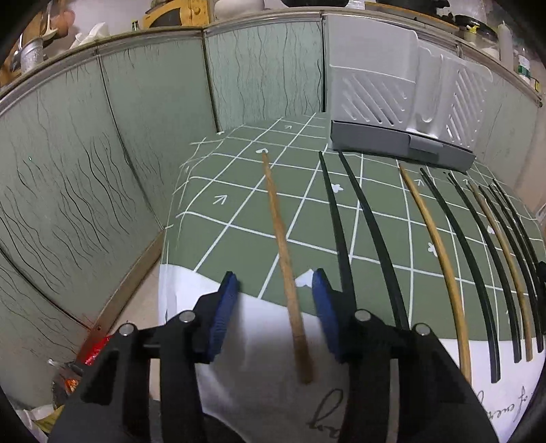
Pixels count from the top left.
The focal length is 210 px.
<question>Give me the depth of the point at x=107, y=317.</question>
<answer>about 47.7 cm</answer>
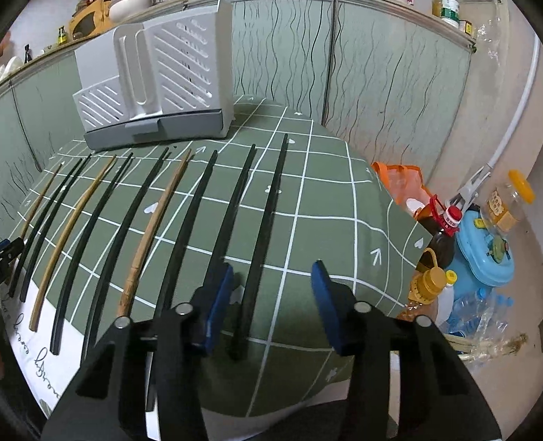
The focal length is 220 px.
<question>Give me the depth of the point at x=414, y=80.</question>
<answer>about 41.0 cm</answer>
